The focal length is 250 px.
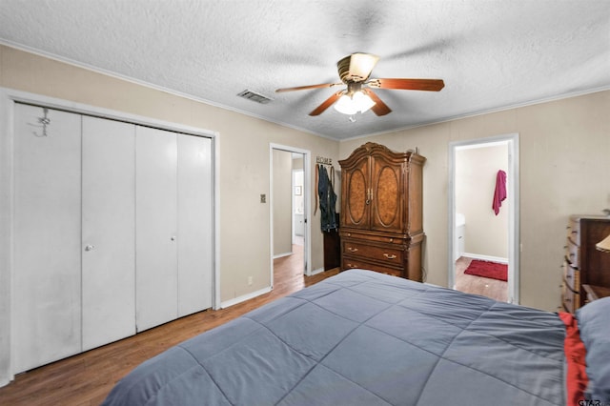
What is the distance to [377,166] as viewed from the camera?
3451 mm

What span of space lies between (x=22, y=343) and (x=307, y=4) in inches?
121

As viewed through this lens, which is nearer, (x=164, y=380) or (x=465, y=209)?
(x=164, y=380)

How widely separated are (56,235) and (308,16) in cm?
250

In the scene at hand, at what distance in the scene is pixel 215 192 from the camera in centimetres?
292

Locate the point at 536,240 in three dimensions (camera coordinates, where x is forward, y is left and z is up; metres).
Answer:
(2.80, -2.60, -0.42)

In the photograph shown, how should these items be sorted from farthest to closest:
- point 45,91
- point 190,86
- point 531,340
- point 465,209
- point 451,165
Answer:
1. point 465,209
2. point 451,165
3. point 190,86
4. point 45,91
5. point 531,340

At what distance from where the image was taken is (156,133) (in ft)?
8.24

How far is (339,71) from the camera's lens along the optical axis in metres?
1.86

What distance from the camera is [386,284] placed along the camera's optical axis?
1.82m

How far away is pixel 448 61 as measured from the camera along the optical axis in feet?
6.55

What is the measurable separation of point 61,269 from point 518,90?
4485mm

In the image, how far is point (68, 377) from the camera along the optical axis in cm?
185

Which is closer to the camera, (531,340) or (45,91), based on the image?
(531,340)

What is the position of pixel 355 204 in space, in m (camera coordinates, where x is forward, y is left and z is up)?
(3.70, -0.76, -0.02)

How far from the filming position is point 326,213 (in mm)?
4328

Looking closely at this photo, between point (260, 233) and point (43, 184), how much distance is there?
7.00 ft

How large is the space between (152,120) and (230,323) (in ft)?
7.04

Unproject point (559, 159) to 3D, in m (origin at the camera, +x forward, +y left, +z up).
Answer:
(2.67, -2.74, 0.47)

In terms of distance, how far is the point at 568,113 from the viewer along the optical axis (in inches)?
103

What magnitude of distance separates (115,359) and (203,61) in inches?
101

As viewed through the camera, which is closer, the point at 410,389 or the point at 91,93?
the point at 410,389

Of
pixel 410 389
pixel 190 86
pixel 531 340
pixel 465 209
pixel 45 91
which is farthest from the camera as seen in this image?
pixel 465 209
